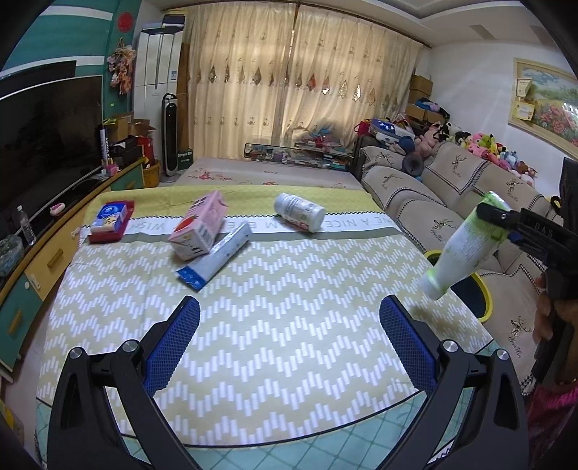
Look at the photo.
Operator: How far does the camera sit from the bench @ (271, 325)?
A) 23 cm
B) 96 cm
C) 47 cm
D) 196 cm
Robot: A
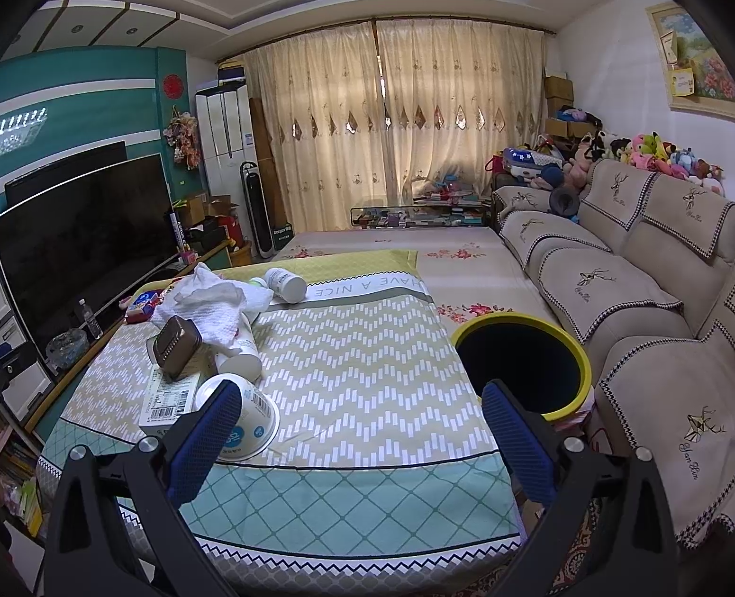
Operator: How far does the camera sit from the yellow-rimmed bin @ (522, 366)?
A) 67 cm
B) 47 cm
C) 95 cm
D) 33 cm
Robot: B
